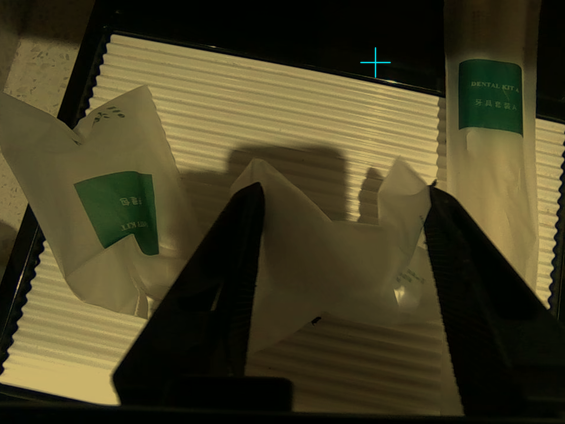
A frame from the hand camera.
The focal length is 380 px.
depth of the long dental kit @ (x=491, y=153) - 0.138 m.
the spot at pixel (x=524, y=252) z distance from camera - 0.137 m.
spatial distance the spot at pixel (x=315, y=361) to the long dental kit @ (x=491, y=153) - 0.102 m.
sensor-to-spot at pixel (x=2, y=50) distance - 0.236 m.
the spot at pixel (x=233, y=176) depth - 0.156 m.
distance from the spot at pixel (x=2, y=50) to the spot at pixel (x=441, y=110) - 0.248 m.
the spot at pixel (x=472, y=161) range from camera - 0.139 m.
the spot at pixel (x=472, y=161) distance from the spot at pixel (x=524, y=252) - 0.040 m.
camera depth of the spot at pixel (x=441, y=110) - 0.152 m.
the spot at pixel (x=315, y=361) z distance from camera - 0.140 m.
